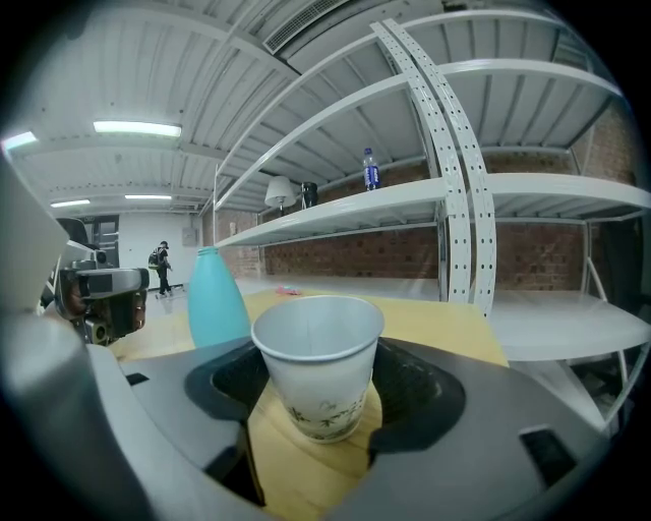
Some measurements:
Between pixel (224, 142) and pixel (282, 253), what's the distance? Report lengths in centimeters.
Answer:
Around 233 centimeters, point to point.
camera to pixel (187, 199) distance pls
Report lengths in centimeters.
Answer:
It's about 362 centimeters away.
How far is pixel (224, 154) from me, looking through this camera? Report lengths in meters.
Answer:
That's 2.22 meters.
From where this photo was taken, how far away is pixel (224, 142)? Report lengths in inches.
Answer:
That's 79 inches.
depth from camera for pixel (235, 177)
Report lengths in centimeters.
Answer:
The depth is 157 centimeters.
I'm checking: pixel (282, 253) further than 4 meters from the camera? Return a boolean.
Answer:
false
